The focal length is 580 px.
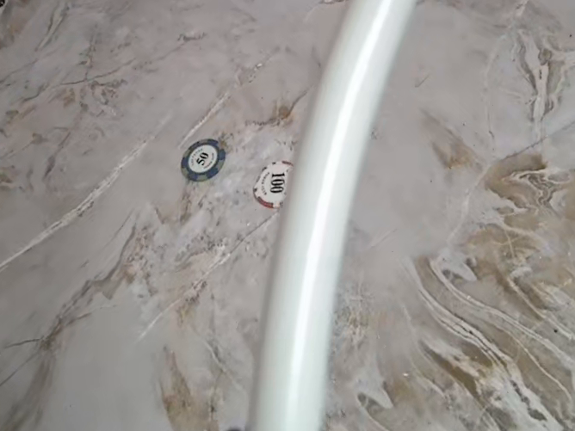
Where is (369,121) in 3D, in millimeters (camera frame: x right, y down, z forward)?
(10, -11, 68)

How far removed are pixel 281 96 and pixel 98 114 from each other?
19.1 cm

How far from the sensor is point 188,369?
421 millimetres

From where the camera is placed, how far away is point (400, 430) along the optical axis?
14.47 inches

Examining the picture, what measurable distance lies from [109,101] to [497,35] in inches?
14.67

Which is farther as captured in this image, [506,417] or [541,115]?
[541,115]

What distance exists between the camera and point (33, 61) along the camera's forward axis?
0.638 metres

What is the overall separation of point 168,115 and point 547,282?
1.134 feet

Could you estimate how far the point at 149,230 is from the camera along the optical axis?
1.594 ft

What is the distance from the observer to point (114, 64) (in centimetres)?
59.8

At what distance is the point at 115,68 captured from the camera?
0.594 meters

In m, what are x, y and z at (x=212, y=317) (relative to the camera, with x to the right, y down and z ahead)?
(-0.056, 0.067, 0.435)

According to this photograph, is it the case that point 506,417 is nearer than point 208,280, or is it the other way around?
point 506,417

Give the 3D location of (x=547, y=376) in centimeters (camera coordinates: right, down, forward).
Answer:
(15.3, 8.6, 36.0)

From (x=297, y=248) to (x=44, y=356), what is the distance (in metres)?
0.443

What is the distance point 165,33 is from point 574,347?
0.462 metres

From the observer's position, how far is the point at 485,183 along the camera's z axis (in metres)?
0.424

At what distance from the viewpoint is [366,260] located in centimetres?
42.2

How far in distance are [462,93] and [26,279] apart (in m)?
0.391

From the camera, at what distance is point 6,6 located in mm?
711
